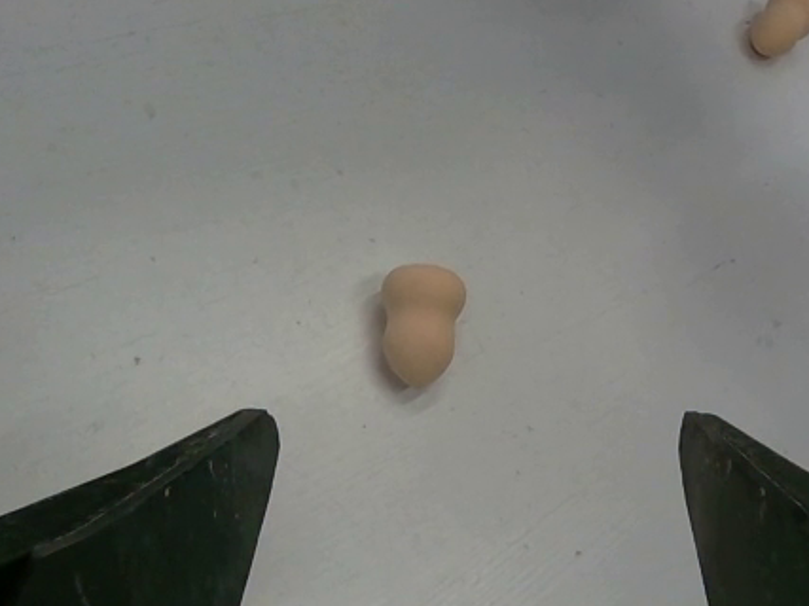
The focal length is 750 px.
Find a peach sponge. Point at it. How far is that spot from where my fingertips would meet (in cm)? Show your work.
Where the fingertips would meet: at (474, 428), depth: about 14.9 cm
Peach sponge: at (419, 320), depth: about 33.1 cm
Forward = object depth - fingertip depth = 33.1 - 14.9 = 18.2 cm
Right of the fingertips: about -3.1 cm
Down from the fingertips: about -2.7 cm
Straight-line distance = sqrt(forward^2 + right^2 + down^2) = sqrt(18.2^2 + (-3.1)^2 + (-2.7)^2) = 18.7 cm
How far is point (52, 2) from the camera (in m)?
0.336
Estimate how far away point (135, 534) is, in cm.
9.5
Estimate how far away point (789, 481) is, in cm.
10.3
